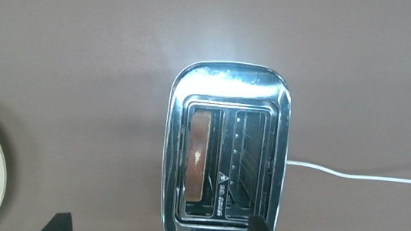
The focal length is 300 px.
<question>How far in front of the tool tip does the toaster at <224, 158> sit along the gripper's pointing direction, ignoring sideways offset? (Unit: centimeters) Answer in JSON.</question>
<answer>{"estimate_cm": 21.4}</answer>
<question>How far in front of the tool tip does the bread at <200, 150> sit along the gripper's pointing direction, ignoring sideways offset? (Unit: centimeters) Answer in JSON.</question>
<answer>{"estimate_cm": 21.3}</answer>
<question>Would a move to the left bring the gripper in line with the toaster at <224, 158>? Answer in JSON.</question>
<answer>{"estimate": false}</answer>
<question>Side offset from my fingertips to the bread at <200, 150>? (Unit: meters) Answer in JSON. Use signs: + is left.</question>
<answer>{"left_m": -0.035}</answer>
